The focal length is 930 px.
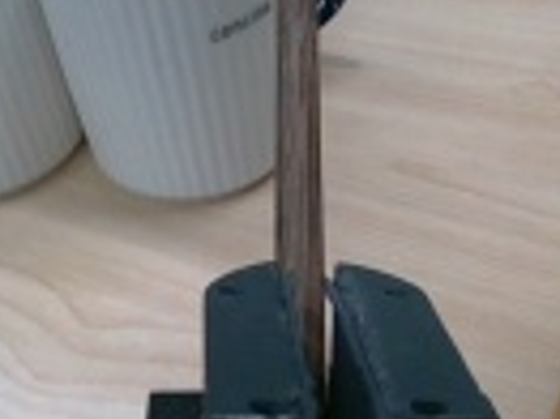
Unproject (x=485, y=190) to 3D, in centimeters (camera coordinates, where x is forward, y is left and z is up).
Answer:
(33.7, -7.2, 0.6)

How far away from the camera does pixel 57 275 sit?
328mm

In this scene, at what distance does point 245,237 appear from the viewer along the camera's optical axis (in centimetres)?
33.3

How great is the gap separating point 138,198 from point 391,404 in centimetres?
28.1

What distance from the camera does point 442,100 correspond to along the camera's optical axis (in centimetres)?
37.5

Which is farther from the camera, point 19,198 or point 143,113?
point 19,198

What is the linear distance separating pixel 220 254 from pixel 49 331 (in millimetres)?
65

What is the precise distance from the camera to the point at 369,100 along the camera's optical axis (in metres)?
0.379

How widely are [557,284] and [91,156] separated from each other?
185 millimetres

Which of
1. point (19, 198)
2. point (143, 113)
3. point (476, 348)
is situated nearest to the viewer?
point (476, 348)

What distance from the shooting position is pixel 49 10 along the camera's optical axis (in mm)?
302

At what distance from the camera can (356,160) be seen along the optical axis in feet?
1.163

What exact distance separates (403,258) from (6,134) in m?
0.150

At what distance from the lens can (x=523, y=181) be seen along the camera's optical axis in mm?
339

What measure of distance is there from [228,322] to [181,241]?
0.243 m

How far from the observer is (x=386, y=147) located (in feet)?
1.175

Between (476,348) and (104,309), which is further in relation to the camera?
(104,309)

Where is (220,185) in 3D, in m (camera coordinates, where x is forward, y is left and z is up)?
(0.337, 0.022, 0.008)

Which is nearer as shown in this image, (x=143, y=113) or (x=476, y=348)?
(x=476, y=348)

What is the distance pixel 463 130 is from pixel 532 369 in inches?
4.40

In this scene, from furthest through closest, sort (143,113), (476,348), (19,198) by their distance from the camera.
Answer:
1. (19,198)
2. (143,113)
3. (476,348)

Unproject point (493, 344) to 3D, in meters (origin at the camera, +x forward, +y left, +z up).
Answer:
(0.290, -0.066, -0.042)

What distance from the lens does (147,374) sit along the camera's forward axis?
294 millimetres
